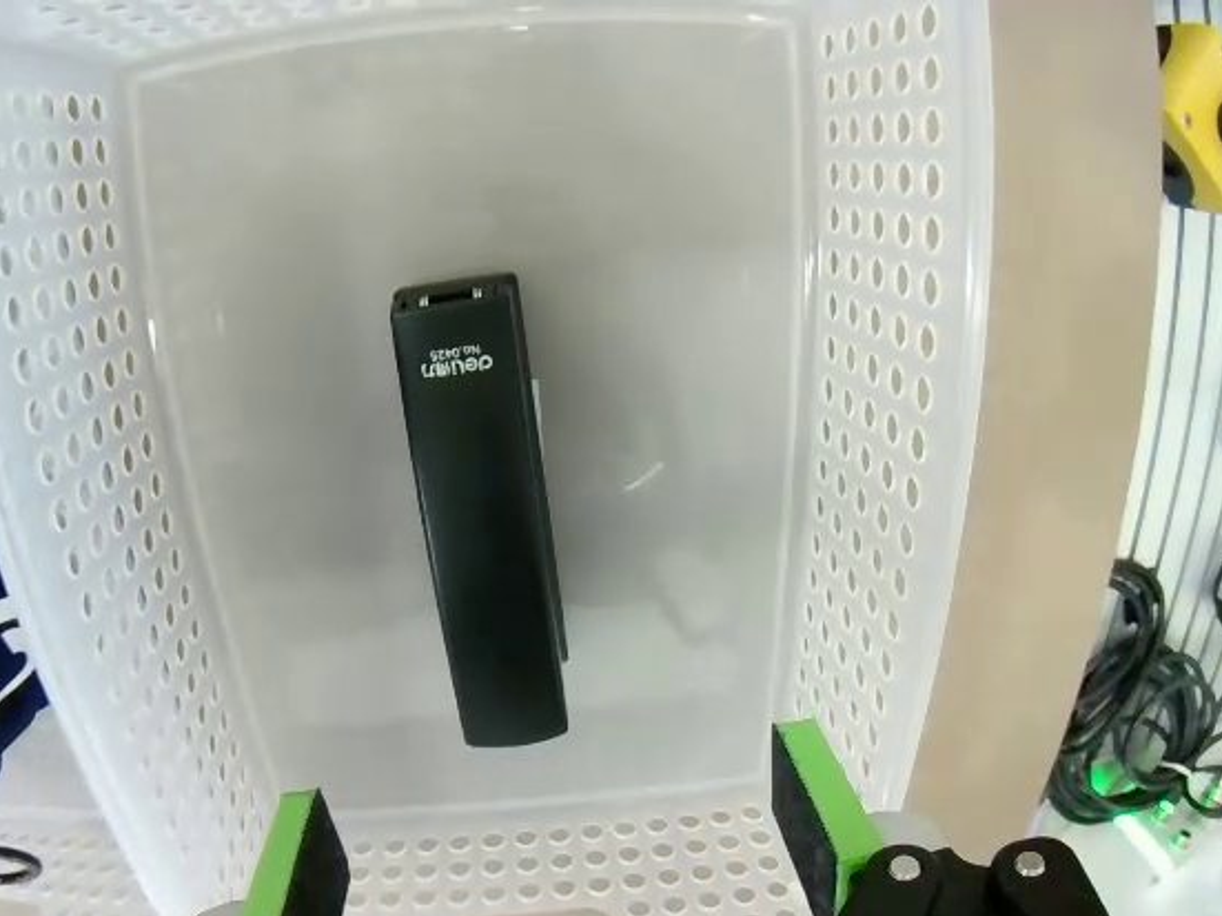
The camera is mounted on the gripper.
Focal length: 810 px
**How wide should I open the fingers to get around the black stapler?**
2.9 cm

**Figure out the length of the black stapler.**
11.6 cm

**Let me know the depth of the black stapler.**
18.5 cm

